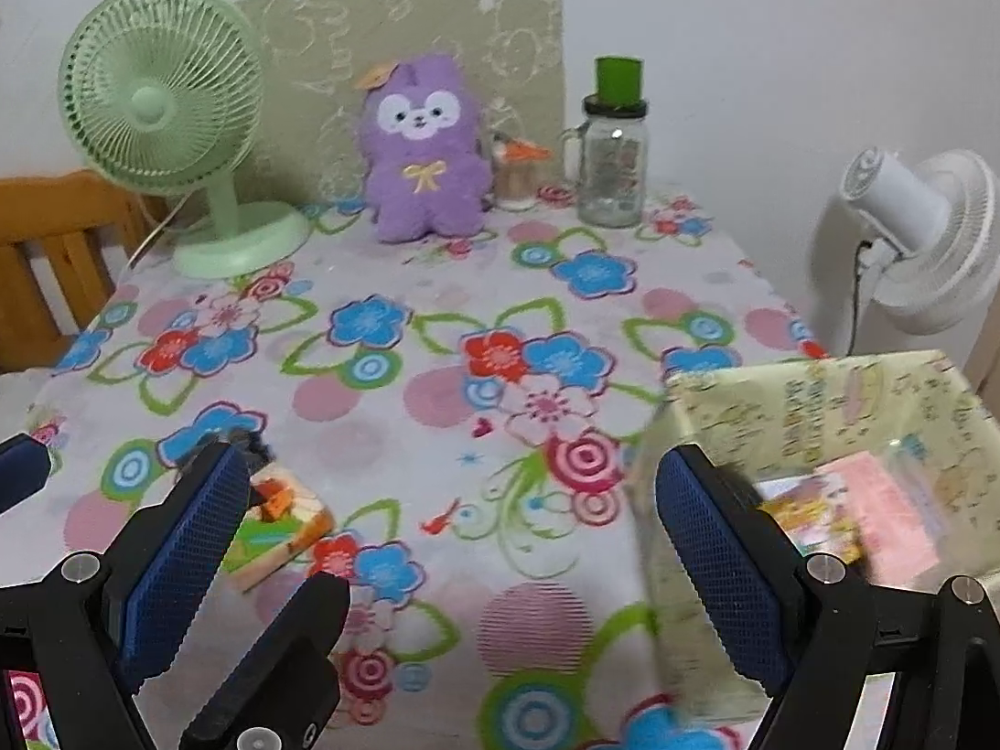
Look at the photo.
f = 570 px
<question>If the items were numbered upward starting from the bottom of the picture, which of the purple plush or the green desk fan @ x=163, y=65 gets the larger number?
a: the purple plush b: the green desk fan</question>
<answer>b</answer>
<question>If you cropped inward from the left edge of this photo, which would be cut off first, the purple plush or the green desk fan @ x=163, y=65?
a: the purple plush b: the green desk fan</question>
<answer>b</answer>
<question>Viewing this photo upside down, on which side of the white fan @ x=930, y=218 does the purple plush appear: left or right?
a: left b: right</question>
<answer>b</answer>
